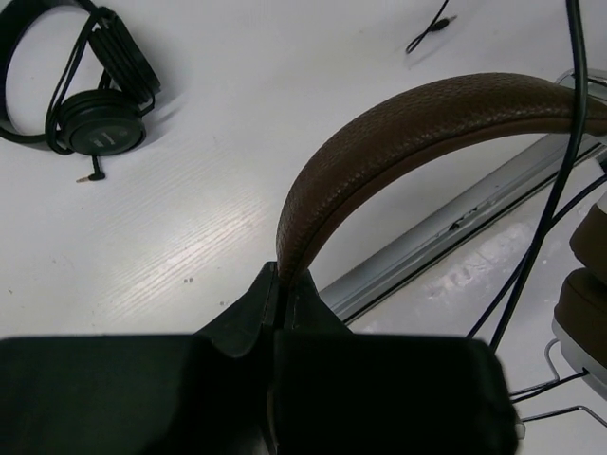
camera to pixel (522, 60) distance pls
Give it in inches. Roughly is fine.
15
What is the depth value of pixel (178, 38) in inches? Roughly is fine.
15
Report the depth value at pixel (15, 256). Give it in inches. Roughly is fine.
14
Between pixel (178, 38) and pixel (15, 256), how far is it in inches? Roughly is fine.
11
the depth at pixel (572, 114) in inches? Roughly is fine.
4
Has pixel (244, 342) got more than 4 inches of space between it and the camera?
no
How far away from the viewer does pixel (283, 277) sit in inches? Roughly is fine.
5
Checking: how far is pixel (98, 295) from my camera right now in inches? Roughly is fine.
14
